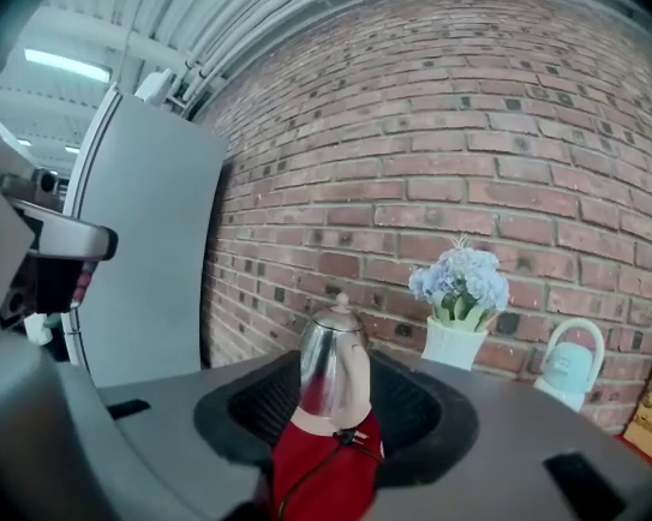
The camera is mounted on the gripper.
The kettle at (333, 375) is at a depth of 9 inches.
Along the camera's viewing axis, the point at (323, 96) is 19 inches out.
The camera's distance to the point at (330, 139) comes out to 18 inches.
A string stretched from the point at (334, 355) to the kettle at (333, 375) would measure 1 inch.
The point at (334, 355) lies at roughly 10 inches from the camera.
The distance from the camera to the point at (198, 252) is 26 inches.
